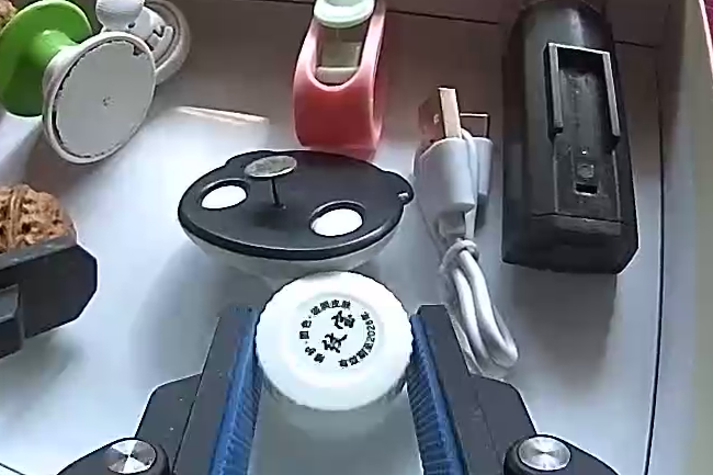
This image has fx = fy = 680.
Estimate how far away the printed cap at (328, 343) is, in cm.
11.3
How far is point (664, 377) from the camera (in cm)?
11.8
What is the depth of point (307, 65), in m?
0.150
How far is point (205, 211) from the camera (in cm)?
13.5
